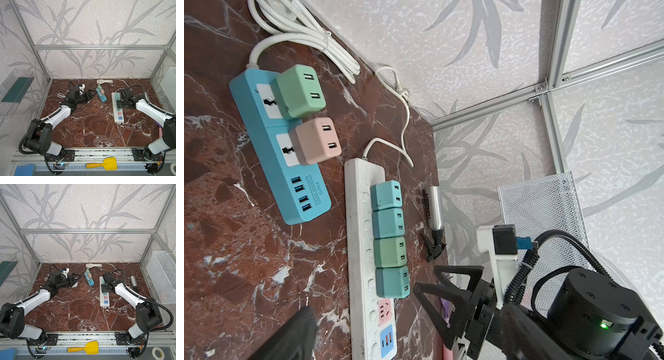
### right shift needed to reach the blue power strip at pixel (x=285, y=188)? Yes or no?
no

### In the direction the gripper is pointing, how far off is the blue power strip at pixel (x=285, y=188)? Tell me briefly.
158 millimeters more.

